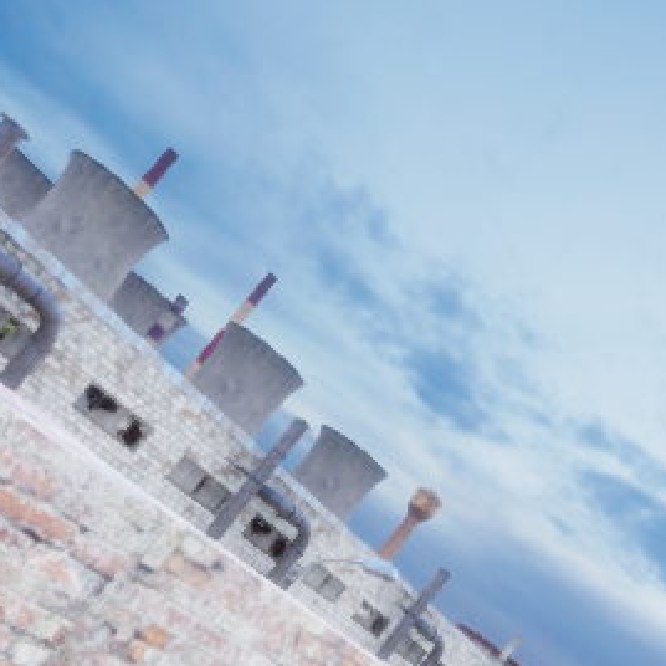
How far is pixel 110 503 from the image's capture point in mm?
2314

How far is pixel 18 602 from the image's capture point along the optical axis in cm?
220

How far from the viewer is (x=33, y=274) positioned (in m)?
22.0

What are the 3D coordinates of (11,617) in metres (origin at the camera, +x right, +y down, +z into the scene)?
(-0.95, 0.84, 2.19)

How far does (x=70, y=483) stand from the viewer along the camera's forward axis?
7.26 ft

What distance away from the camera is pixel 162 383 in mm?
25508

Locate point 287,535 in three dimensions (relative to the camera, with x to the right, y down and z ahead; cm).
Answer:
(-187, 829, 3095)

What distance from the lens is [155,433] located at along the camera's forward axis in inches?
1015

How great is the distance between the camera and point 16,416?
208cm

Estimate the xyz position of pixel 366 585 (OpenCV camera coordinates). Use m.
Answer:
(1.52, 11.73, 35.07)

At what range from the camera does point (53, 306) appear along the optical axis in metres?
21.3

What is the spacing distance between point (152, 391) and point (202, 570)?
2310cm

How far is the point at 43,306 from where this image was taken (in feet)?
69.3
